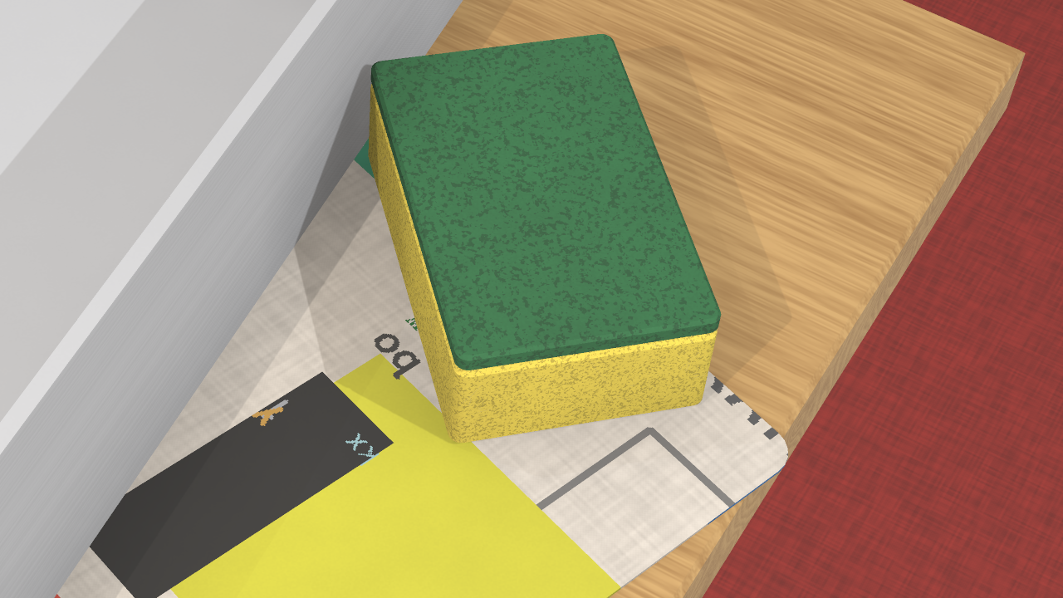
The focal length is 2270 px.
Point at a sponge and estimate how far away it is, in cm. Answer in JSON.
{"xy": [538, 237], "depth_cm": 60.7}
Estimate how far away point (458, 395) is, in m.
0.592
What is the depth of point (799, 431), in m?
0.645
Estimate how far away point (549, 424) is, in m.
0.611
